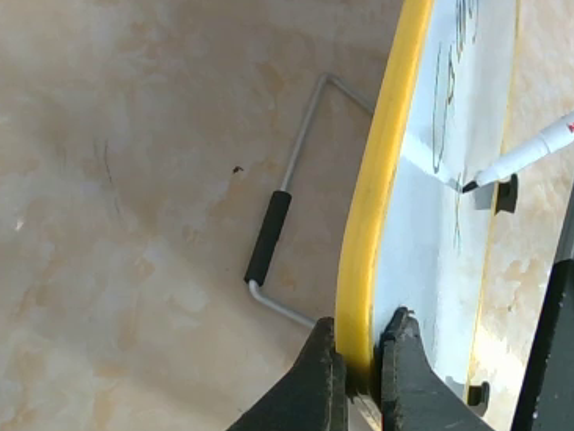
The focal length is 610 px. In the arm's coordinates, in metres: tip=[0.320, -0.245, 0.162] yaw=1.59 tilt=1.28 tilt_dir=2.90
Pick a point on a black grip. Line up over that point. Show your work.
Black grip: pixel (278, 207)
Spot straight below the gripper: (148, 380)
Offset right in the image: about 0.055 m
Offset up in the image: about 0.090 m
Image right, in the arm's axes = (cos(yaw), sin(yaw)) = (cos(1.59), sin(1.59)) = (-0.019, 1.000)
Image up, in the arm's axes = (-sin(yaw), cos(yaw)) = (-1.000, -0.019)
Move = offset right * image right + offset up * image up = 0.055 * (-0.019, 1.000) + 0.090 * (-1.000, -0.019) = (-0.091, 0.053) m
Target = tip + move = (0.320, -0.245) + (-0.091, 0.053) = (0.229, -0.192) m
Length of the move = sqrt((-0.091)^2 + 0.053^2) = 0.105 m
Lined up before the move (within 0.02 m)? 0.105 >= 0.02, so no
